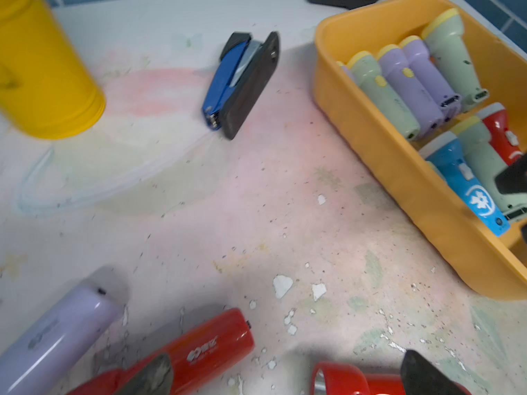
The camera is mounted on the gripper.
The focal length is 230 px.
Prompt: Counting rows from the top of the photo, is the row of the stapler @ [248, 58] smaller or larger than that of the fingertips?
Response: smaller

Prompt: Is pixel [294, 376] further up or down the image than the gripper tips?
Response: down

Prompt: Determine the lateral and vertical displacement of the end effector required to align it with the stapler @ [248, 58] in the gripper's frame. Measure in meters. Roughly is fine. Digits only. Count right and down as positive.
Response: [-0.05, -0.13]

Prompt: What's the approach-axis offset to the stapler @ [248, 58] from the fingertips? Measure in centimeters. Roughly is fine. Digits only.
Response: 28

